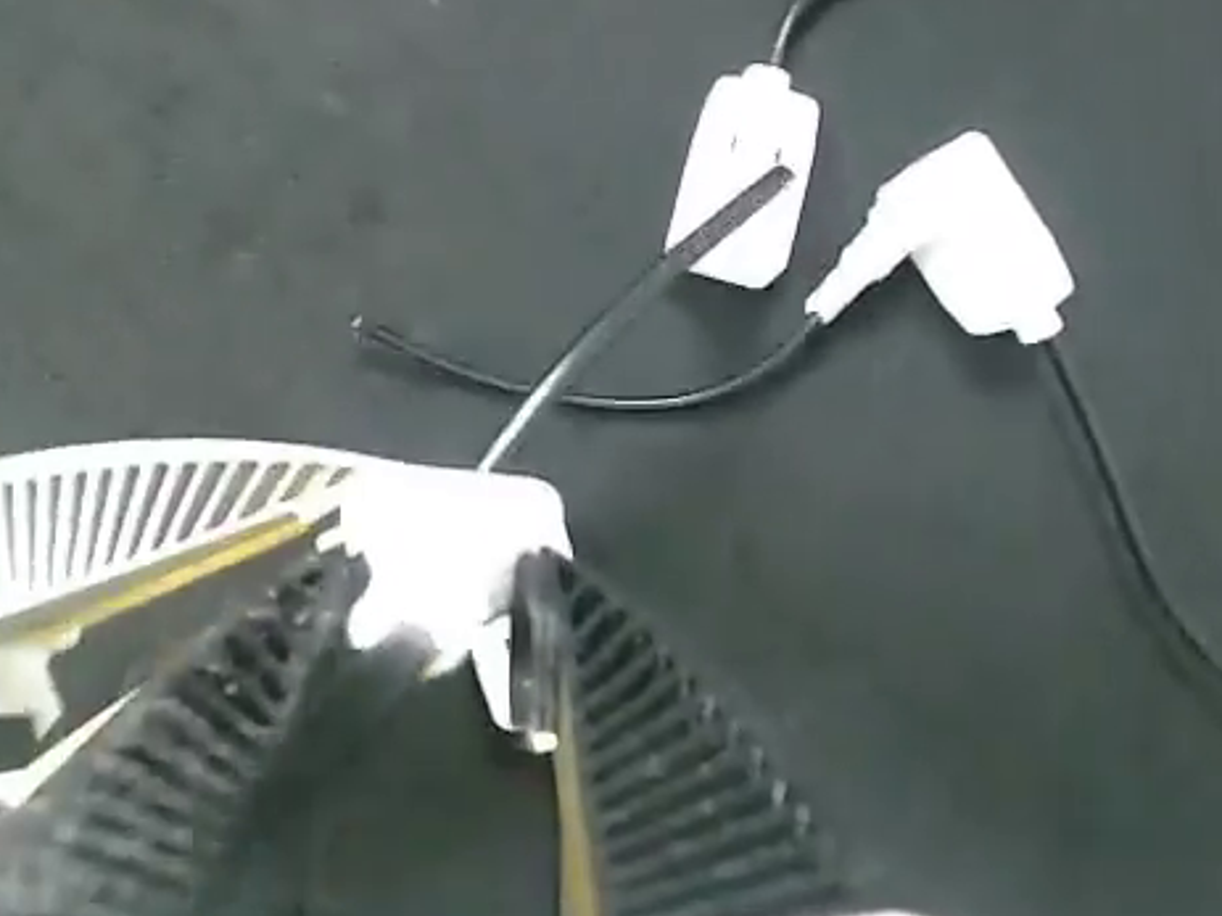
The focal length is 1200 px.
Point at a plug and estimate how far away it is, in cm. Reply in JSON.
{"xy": [956, 212], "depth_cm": 29.6}
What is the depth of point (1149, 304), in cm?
32.3
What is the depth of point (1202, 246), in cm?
32.6
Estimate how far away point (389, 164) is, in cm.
31.1
